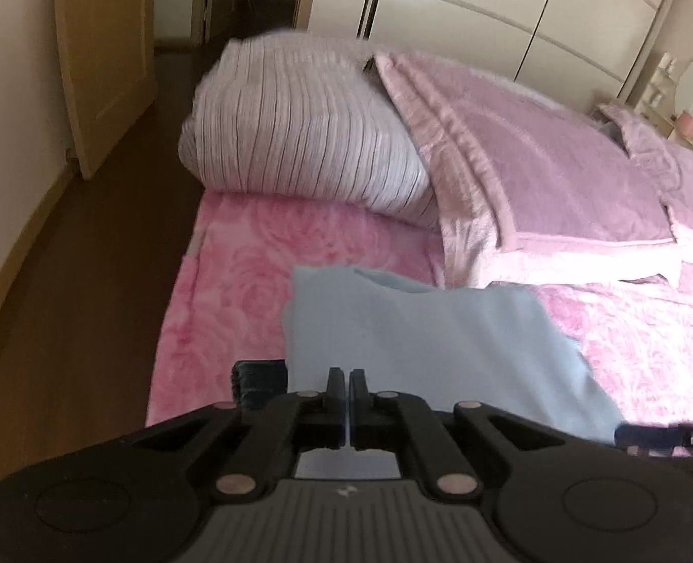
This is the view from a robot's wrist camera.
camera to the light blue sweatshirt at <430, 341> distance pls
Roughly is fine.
229 mm.
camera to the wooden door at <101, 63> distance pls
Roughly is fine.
1081 mm.
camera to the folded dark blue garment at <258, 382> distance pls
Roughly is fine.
208 mm.
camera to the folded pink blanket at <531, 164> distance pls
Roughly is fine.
494 mm.
